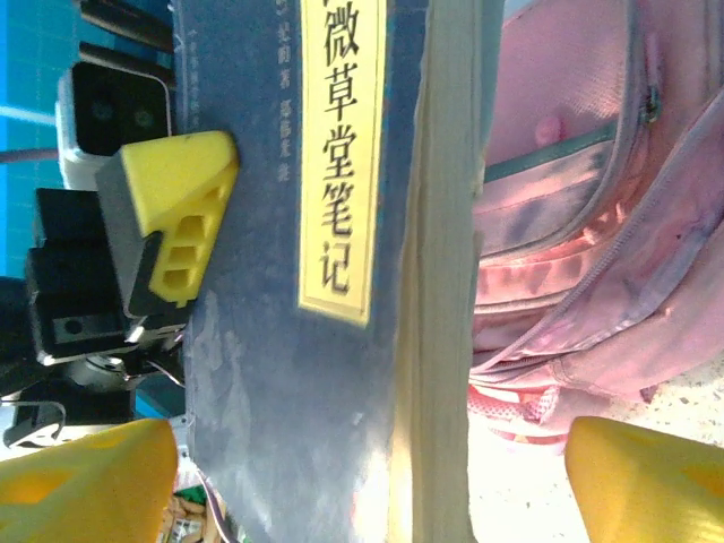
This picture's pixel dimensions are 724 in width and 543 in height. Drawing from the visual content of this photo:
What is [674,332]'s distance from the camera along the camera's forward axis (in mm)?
194

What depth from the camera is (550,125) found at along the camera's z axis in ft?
0.760

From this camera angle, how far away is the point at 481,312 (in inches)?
11.18

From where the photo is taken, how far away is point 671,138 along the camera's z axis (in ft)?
0.625

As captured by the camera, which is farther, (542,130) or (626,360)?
(542,130)

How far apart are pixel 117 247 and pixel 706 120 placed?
0.224 m

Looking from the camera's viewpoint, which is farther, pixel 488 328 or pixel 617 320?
pixel 488 328

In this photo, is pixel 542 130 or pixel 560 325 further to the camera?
pixel 542 130

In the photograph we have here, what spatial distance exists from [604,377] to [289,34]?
0.671 feet

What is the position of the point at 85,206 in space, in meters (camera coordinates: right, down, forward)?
(-0.114, -0.029, 0.180)

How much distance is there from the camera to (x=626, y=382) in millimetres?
224

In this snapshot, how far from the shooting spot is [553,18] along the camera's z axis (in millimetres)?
236

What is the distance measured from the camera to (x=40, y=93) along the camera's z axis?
21.92 inches

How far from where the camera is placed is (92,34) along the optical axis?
1.851ft

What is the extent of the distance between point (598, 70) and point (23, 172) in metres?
0.660

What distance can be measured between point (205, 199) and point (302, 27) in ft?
0.192

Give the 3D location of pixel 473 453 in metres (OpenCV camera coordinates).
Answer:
(0.092, 0.148, 0.369)

